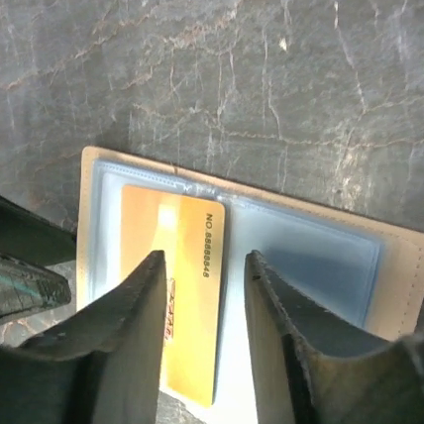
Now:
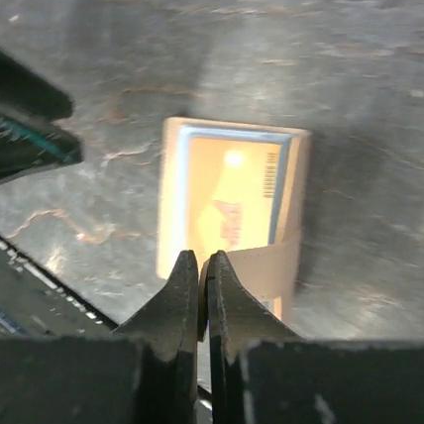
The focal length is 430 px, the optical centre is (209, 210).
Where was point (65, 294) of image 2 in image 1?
hidden
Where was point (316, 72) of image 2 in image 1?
[174, 74]
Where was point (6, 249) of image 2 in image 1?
out of view
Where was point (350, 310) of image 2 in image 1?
hidden
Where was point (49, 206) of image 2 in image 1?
hidden
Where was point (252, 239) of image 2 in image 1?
hidden
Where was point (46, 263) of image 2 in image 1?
hidden
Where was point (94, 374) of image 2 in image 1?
on the gripper
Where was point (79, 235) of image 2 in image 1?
hidden
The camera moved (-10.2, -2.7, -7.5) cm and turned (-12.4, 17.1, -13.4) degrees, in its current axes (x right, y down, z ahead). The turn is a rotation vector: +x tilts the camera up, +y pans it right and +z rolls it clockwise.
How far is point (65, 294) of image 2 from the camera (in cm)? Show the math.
Same point in image 1: hidden, so can't triangulate
Depth ≈ 33.0 cm
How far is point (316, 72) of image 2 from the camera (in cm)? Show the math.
Same point in image 1: (174, 74)
Lens distortion: small
With the camera's turn undone = (174, 74) rotated by (12.4, -17.1, 13.4) degrees = (79, -73)
Shift in x = 79 - 316 = -237 px
Pixels from centre = 79 - 209 = -130 px
Depth = (focal length * move right - pixels from centre * move ahead) / shift = (430 * (-10.2) - (-130) * (-7.5)) / (-237) = (-4386 - 975) / (-237) = -5361 / (-237) = 22.6 cm
